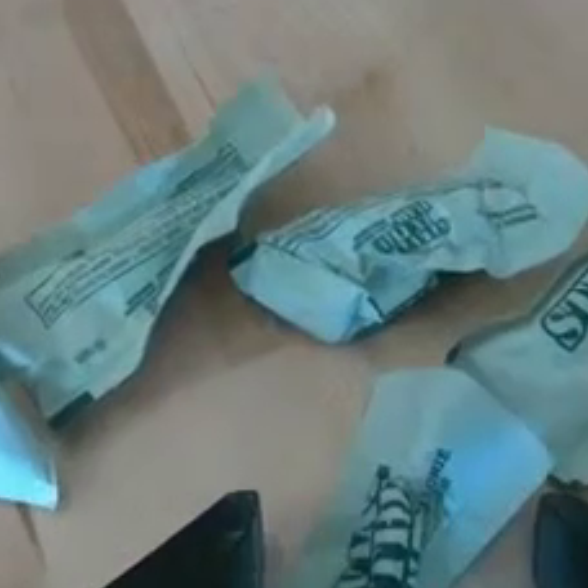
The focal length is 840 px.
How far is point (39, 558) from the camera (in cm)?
11.0
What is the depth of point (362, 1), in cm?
16.1
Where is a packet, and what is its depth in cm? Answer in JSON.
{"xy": [339, 272], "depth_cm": 12.0}
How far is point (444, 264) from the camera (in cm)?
11.9
